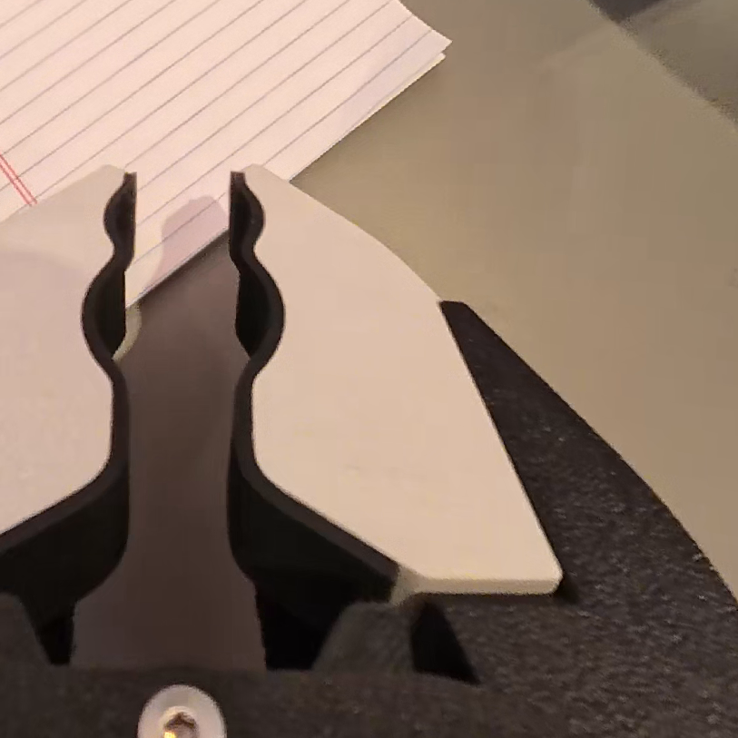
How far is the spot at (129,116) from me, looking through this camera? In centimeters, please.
15.8 centimeters

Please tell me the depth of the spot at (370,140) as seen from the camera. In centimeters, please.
17.7 centimeters

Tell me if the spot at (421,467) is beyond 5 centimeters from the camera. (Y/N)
Y

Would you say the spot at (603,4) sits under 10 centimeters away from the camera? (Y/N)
N

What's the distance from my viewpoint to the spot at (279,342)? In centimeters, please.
8.9 centimeters

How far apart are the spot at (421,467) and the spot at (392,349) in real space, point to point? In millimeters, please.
17 millimeters

